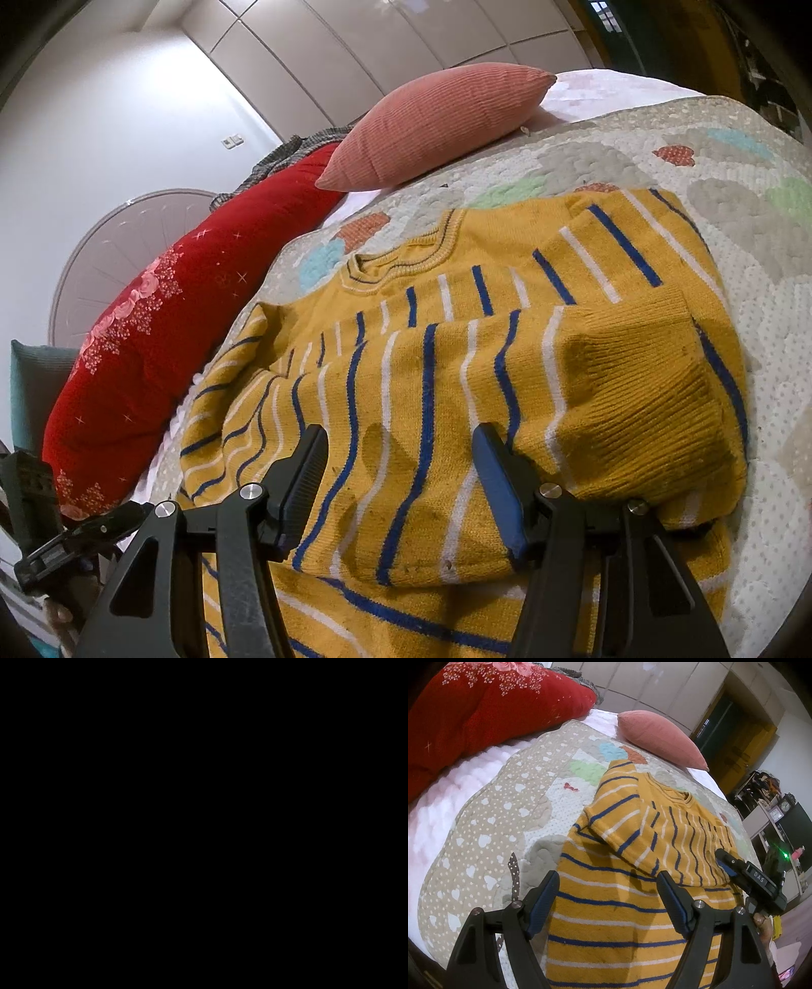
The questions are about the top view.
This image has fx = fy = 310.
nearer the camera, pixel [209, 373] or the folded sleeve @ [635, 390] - the folded sleeve @ [635, 390]
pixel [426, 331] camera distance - 14.0 cm
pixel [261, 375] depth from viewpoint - 24.4 cm
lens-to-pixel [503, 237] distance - 18.0 cm
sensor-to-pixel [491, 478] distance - 8.4 cm
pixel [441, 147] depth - 38.8 cm
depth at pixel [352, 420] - 14.0 cm
